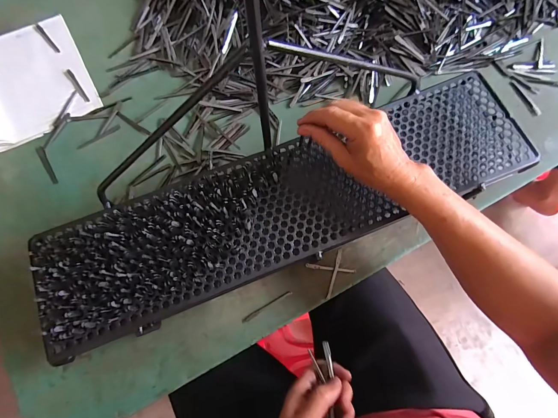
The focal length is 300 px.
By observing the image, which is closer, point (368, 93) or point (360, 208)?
point (360, 208)

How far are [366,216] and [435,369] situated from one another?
0.763ft

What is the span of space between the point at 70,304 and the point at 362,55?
515 mm

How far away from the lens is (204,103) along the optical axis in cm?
45.4

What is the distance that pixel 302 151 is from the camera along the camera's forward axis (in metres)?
0.376

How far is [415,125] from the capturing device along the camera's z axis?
386mm

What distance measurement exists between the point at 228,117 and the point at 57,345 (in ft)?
1.166

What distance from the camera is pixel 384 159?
290 millimetres

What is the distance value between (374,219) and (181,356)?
29.2 cm

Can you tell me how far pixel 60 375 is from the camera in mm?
365

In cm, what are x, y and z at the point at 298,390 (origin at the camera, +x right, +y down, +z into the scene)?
(2.1, 19.9, 32.5)

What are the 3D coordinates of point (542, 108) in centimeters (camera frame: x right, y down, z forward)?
(41.1, -15.6, 46.2)

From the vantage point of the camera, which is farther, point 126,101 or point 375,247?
point 126,101

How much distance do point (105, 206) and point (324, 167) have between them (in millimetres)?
267

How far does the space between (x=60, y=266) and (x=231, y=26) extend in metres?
0.417

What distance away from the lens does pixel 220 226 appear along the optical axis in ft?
1.120

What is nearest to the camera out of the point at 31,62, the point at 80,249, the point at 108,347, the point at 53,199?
the point at 80,249

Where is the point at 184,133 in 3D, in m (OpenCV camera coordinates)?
(-0.143, -0.115, 0.449)

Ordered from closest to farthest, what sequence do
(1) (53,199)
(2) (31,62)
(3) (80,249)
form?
(3) (80,249)
(1) (53,199)
(2) (31,62)

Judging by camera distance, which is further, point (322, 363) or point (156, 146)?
point (156, 146)

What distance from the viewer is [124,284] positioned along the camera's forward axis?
12.48 inches

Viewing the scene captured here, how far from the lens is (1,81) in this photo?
1.484ft

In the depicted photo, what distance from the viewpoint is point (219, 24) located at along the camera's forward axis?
48.1cm
